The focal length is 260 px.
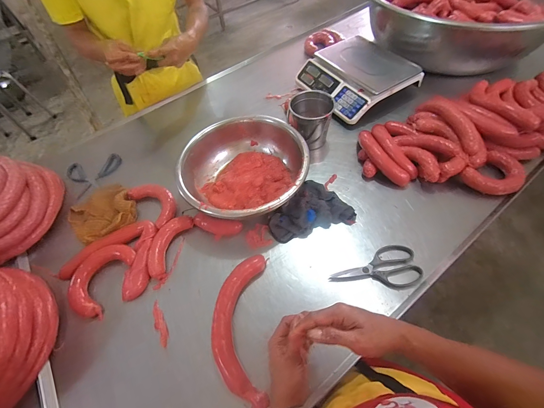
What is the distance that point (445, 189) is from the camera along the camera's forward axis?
699mm

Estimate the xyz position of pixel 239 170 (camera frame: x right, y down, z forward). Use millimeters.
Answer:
(-95, -100, 760)

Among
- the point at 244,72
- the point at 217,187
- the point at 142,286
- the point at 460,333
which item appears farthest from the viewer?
the point at 460,333

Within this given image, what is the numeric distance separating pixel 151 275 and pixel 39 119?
2403mm

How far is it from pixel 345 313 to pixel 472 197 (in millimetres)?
562

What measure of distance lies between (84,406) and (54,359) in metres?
0.127

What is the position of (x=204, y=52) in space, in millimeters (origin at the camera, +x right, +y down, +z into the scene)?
(-548, -1232, 2076)

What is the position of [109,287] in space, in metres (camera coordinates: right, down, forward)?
(-0.391, 0.201, 0.615)

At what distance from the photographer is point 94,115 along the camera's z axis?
2.273 meters

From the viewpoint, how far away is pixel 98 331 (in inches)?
22.72

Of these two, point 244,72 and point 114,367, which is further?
point 244,72

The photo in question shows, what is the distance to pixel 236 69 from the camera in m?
1.118

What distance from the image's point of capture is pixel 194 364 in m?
0.534

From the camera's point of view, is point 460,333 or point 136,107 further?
point 460,333

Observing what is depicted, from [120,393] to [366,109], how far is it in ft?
3.183

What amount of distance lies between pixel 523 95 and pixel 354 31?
0.749 m

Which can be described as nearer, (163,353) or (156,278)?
(163,353)

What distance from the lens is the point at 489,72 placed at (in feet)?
3.089

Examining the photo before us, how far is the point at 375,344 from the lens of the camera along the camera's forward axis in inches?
13.01

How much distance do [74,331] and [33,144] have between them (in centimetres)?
209.5

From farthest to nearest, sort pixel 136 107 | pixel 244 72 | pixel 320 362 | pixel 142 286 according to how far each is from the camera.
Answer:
pixel 244 72 > pixel 136 107 > pixel 142 286 > pixel 320 362

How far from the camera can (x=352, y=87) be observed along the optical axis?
85.8 cm

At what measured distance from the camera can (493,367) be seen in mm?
312
